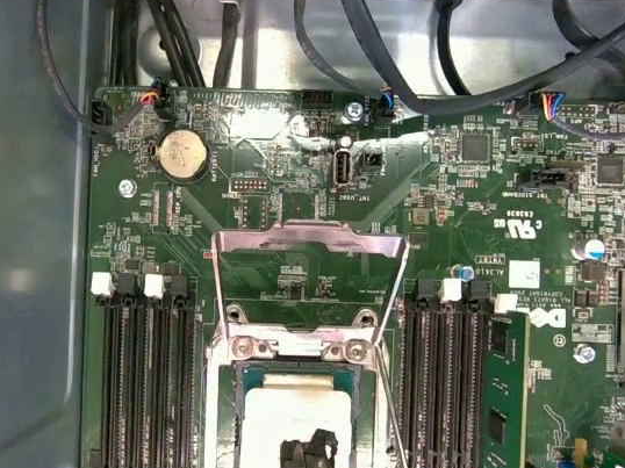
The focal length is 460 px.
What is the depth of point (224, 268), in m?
0.20
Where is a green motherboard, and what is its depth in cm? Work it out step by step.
Pixel: (511, 221)
Endpoints: (86, 314), (618, 314)
Span in pixels = 618 - 86 = 532 px
Real span ≈ 22.5 cm
Distance = focal length · real span / span in pixels = 460 · 22.5 / 532 = 19.5 cm
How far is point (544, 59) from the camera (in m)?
0.21
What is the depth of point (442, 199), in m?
0.20
